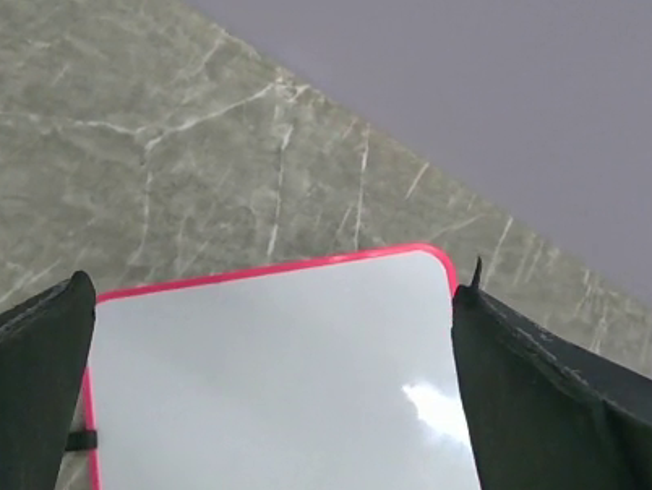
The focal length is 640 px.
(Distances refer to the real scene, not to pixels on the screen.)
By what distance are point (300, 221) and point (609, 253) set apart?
0.46 meters

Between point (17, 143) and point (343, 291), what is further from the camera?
point (17, 143)

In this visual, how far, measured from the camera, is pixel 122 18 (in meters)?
0.56

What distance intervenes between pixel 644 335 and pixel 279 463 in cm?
70.8

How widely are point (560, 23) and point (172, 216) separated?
1.209 feet

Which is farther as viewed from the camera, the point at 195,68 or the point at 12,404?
the point at 195,68

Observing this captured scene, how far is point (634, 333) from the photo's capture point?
3.060 ft

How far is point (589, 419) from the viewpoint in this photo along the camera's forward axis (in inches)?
3.45

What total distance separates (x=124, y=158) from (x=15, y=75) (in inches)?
4.26

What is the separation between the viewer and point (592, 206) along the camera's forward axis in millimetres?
766

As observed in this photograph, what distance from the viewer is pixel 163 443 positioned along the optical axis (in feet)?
1.46

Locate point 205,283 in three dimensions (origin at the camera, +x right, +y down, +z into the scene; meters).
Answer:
(-0.090, 0.028, 0.467)

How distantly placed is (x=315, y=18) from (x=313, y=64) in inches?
2.54

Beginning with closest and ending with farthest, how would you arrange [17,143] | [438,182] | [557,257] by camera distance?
[17,143] < [438,182] < [557,257]

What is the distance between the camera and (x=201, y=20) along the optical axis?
0.61 m

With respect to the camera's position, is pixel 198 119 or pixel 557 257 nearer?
pixel 198 119

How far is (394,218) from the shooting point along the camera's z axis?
708 millimetres

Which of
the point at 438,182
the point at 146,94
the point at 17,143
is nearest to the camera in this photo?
the point at 17,143

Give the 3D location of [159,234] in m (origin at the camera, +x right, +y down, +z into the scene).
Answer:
(-0.144, -0.009, 0.544)

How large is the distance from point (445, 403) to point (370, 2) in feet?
1.14

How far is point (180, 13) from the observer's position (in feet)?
1.97

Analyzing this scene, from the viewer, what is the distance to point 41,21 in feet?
1.70

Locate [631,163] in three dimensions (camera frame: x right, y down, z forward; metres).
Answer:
(0.320, -0.086, 0.673)
